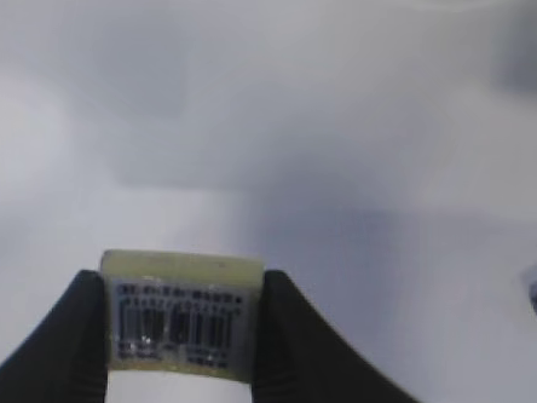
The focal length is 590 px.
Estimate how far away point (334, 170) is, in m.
0.157
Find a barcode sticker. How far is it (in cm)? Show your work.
Location: (184, 310)
Edge pixels: (172, 370), (183, 255)
Apparent size = √((183 − 172)² + (370 − 255)²) = 116 px
True size ≈ 2.2 cm
Distance = focal length × true size / apparent size = 590 × 2.2 / 116 = 11.2 cm
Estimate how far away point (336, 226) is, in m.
0.161
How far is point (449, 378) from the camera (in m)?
0.166
